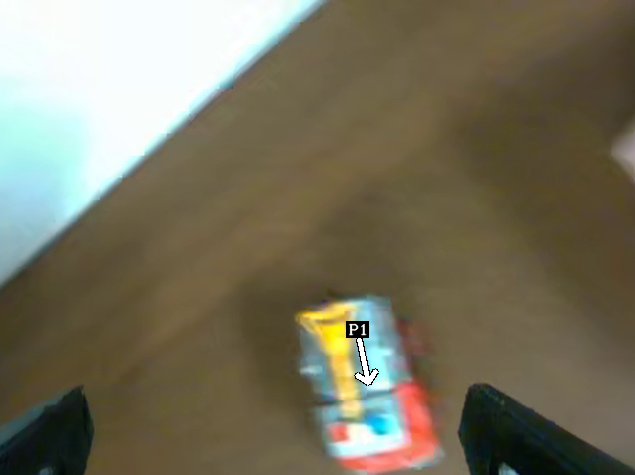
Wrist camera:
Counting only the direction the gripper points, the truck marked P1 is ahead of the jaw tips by 11.2 centimetres.
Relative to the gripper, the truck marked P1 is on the right.
